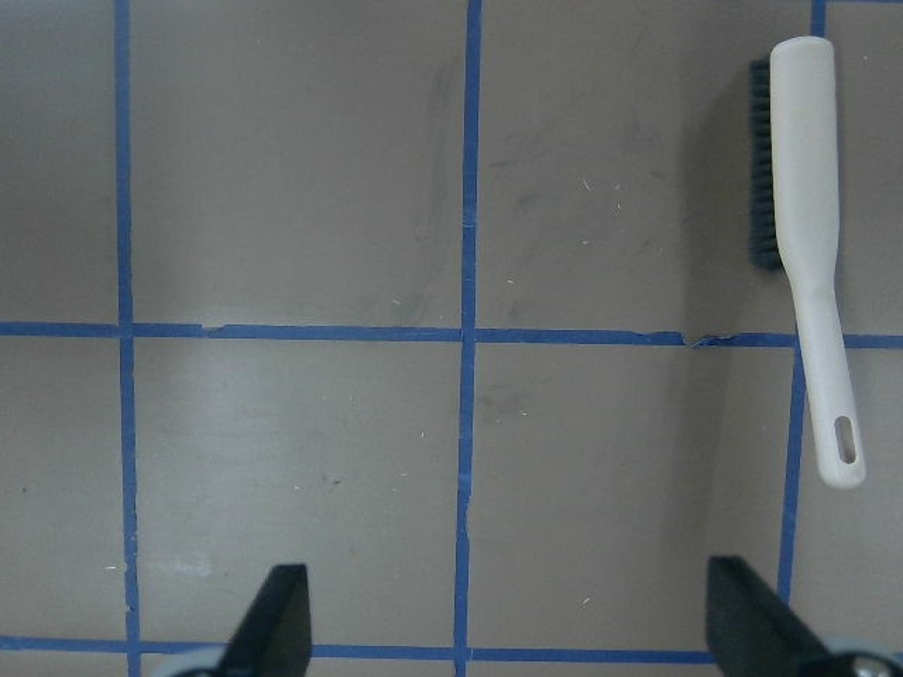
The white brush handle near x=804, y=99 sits thirty-eight centimetres from the gripper's fingertips.
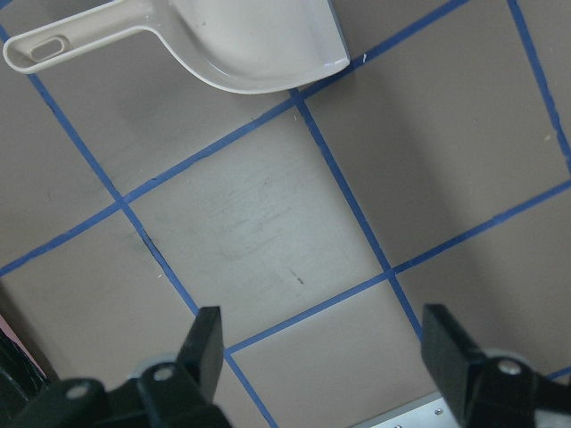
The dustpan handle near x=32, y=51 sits thirty-eight centimetres from the gripper's fingertips.
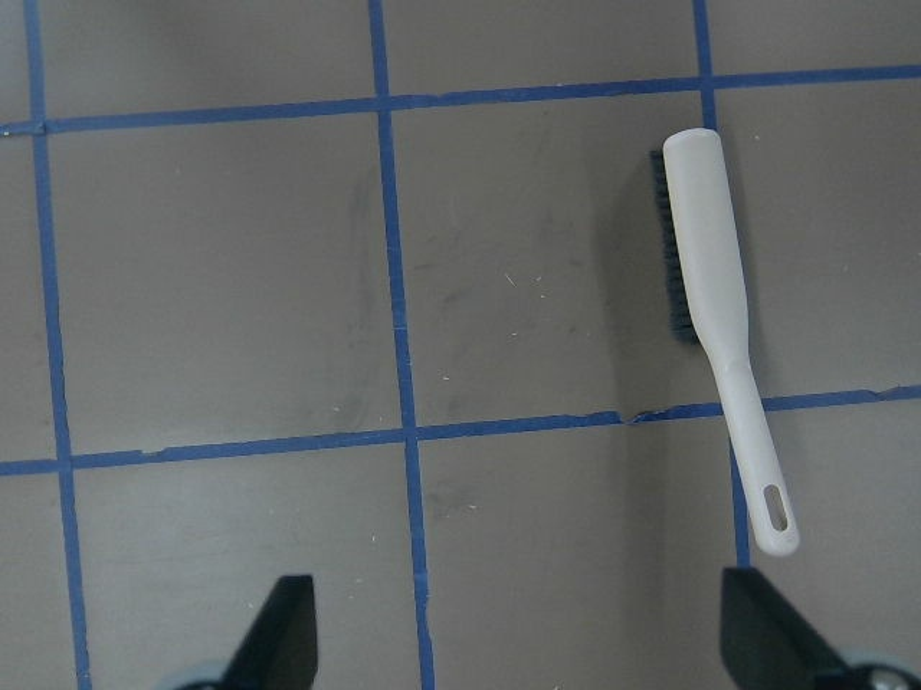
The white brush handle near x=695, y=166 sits thirty-five centimetres from the gripper's fingertips.
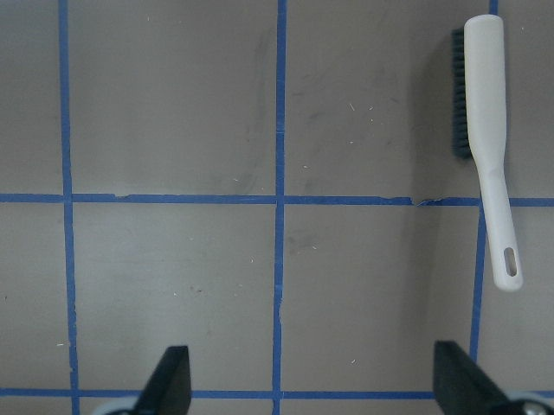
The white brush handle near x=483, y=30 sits thirty-nine centimetres from the gripper's fingertips.
